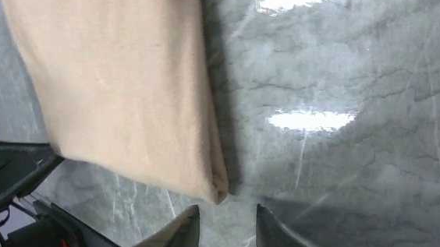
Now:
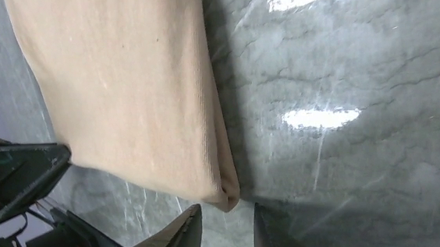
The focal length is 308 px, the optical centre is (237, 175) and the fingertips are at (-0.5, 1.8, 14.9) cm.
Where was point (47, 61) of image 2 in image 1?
[41, 54]
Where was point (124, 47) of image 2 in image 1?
[123, 48]
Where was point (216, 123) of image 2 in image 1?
[210, 123]
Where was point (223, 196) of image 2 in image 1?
[214, 190]
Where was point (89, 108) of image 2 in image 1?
[83, 103]
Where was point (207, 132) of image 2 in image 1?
[201, 131]
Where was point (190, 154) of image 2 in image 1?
[184, 151]
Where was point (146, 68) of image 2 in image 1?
[144, 69]
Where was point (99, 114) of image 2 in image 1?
[94, 109]
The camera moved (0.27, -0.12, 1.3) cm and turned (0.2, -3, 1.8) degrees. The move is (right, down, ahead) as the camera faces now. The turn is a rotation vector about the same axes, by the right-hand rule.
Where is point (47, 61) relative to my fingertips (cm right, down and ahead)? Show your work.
In image 1: (41, 54)
Lens distortion: small
Corrected for the turn = (41, 54) rotated by (-0.2, 3, -1.8) degrees = (60, 65)
Shift in x = 60 - 47 = 13 px
Pixels from centre = 60 - 237 = -177 px
Depth = (focal length * move right - pixels from centre * move ahead) / shift = (308 * 0.27 - (-177) * 1.3) / 13 = (83.16 - (-230.1)) / 13 = 313.26 / 13 = 24.1 cm
Right of the camera ≈ -15.1 cm
Down from the camera ≈ -9.1 cm
From the fingertips = (right, down, depth) - fingertips = (-15.1, -9.1, 24.1) - (-0.5, 1.8, 14.9) = (-14.6, -10.9, 9.2) cm
Between the fingers? no
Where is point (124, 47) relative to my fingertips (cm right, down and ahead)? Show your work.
In image 1: (123, 48)
Lens distortion: small
Corrected for the turn = (123, 48) rotated by (-0.2, 3, -1.8) degrees = (137, 55)
Shift in x = 137 - 124 = 13 px
Pixels from centre = 137 - 237 = -100 px
Depth = (focal length * move right - pixels from centre * move ahead) / shift = (308 * 0.27 - (-100) * 1.3) / 13 = (83.16 - (-130)) / 13 = 213.16 / 13 = 16.4 cm
Right of the camera = (x - centre x) * depth / focal length = (124 - 237) * 16.4 / 308 = -6.0 cm
Down from the camera = (y - centre y) * depth / focal length = (47 - 175) * 16.4 / 308 = -6.8 cm
From the fingertips = (right, down, depth) - fingertips = (-6.0, -6.8, 16.4) - (-0.5, 1.8, 14.9) = (-5.5, -8.6, 1.5) cm
Between the fingers? no
